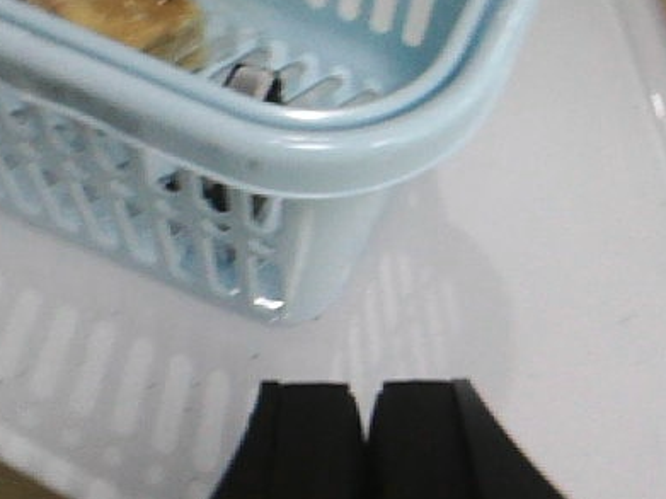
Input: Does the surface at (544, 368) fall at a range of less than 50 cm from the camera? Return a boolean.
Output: True
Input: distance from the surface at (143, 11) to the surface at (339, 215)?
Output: 18.6 cm.
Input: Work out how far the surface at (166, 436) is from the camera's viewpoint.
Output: 36.1 cm.
